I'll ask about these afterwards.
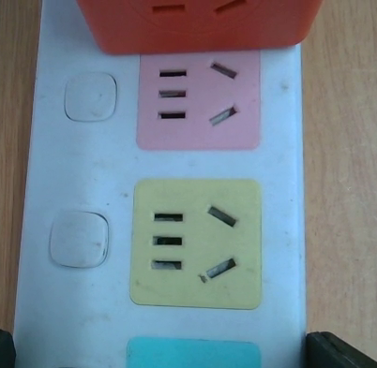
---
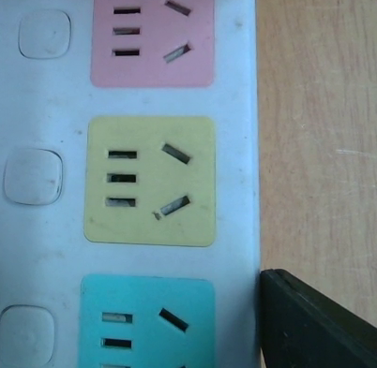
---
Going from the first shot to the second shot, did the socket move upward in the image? yes
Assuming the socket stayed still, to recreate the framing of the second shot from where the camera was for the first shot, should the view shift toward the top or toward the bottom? toward the bottom
